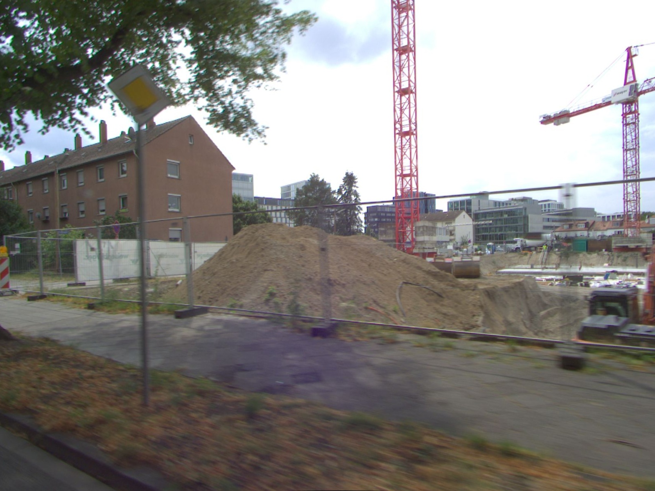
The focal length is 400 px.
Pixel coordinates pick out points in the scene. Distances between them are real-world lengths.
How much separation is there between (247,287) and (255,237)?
9.06ft

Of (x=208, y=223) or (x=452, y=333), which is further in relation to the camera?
(x=208, y=223)

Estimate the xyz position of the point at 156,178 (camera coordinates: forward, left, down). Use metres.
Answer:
(32.97, 13.76, -5.18)

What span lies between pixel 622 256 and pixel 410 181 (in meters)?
51.8

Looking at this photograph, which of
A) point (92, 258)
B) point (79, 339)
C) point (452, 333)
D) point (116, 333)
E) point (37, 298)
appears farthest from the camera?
point (92, 258)

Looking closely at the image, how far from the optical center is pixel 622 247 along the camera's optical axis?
7196cm

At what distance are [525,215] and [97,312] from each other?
362 inches

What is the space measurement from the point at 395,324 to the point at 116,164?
3016 cm

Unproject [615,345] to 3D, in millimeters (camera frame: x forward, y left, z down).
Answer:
(9582, -7017, 2332)

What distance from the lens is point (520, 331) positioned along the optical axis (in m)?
18.2

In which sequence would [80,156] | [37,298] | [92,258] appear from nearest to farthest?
[37,298]
[92,258]
[80,156]

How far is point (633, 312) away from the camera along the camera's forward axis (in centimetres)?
1232

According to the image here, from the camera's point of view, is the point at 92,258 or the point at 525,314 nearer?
the point at 92,258

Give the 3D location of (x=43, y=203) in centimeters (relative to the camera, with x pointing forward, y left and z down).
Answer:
(4173, 2887, -409)

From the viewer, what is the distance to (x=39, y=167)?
154 feet

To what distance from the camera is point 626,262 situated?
5735 centimetres

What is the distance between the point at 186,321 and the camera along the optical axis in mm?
7877

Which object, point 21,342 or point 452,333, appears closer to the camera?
point 21,342

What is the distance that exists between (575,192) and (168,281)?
1804 cm

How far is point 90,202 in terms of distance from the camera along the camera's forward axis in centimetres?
3662

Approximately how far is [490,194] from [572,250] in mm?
1108

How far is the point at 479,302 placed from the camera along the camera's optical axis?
16679 millimetres

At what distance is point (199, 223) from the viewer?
36.4 meters
